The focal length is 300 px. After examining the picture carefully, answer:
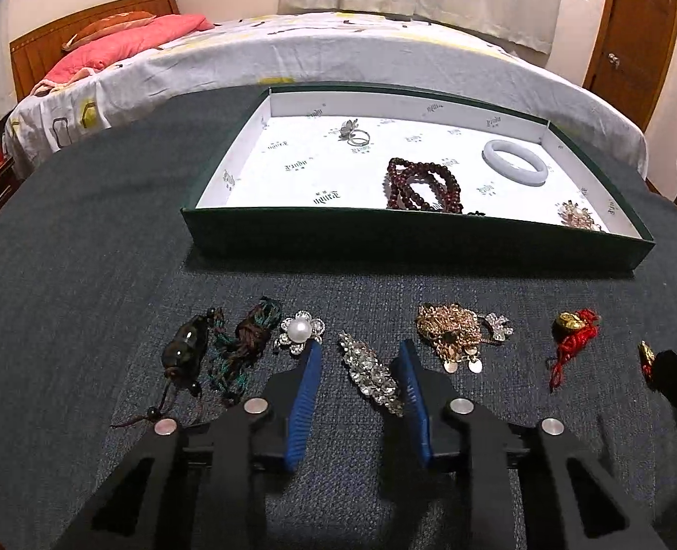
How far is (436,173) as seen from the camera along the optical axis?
0.683 ft

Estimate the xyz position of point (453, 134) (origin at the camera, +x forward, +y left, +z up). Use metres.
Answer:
(0.274, -0.116, 0.146)

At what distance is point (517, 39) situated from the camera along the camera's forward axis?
1.154 meters

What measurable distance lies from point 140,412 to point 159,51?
109.7 centimetres

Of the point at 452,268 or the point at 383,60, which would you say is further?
the point at 383,60

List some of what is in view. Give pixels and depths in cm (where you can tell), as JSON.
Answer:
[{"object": "green cord", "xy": [247, 345]}, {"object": "dark bead pendant", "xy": [185, 350], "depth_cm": 11.6}, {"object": "pearl flower brooch", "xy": [299, 333], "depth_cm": 13.0}, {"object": "crystal brooch", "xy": [370, 380], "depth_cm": 11.9}, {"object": "pearl ring", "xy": [353, 132]}, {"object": "gold chain", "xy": [452, 333]}]

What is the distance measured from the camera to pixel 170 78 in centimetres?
46.9

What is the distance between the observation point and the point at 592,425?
0.098 m

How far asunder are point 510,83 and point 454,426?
0.577 metres

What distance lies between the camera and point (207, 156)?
0.234 metres

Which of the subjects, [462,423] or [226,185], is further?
[226,185]

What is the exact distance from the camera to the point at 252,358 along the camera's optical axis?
0.126 metres

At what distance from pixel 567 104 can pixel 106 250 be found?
0.709m

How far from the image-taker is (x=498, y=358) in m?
0.127

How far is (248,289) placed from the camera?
0.492ft

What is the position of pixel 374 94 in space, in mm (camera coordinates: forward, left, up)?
(271, -34, 184)

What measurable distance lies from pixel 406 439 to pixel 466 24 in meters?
1.948

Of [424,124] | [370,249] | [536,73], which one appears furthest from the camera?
[536,73]
